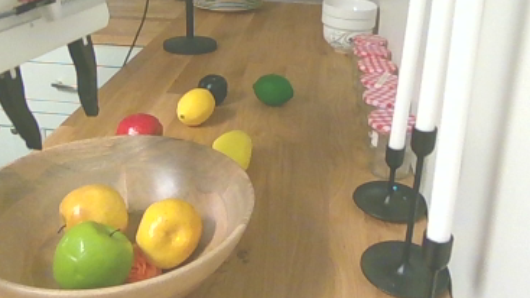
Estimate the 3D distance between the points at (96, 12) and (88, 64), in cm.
6.2
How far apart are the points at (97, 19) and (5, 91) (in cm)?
14.0
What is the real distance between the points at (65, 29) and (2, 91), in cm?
9.4
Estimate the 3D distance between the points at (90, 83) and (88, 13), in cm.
8.3
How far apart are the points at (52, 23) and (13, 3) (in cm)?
5.4
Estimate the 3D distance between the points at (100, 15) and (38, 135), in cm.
15.8
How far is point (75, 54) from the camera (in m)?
0.656
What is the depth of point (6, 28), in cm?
55.4
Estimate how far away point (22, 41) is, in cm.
57.1
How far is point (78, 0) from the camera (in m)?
0.641
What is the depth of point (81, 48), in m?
0.656
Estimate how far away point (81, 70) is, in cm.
66.1
